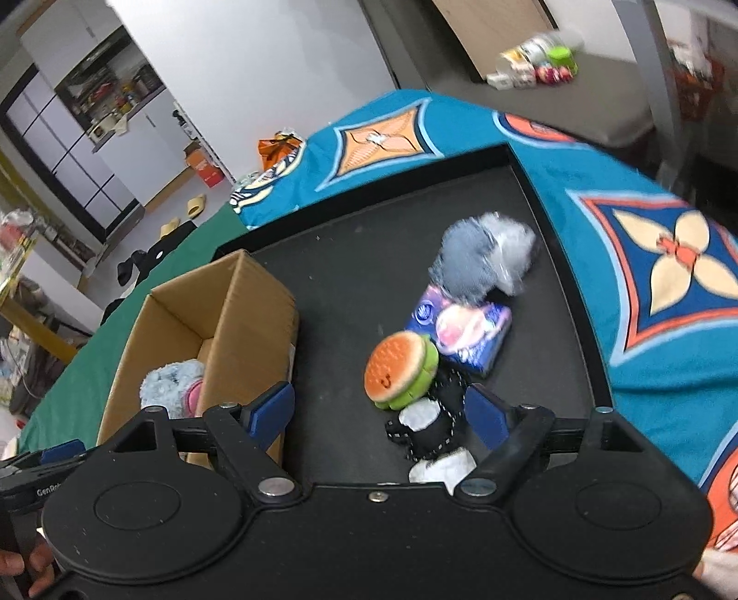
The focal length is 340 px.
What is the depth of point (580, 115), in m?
0.401
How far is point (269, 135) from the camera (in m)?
1.345
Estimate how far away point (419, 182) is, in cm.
36.9
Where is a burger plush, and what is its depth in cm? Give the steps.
Location: (403, 365)
Endpoints: (388, 408), (413, 332)
Size in the image = √((413 − 388)² + (408 − 332)²) = 80 px
Physical size ≈ 5.6 cm
Distance from the camera = focal length × physical size / size in the image = 340 × 5.6 / 80 = 23.8 cm
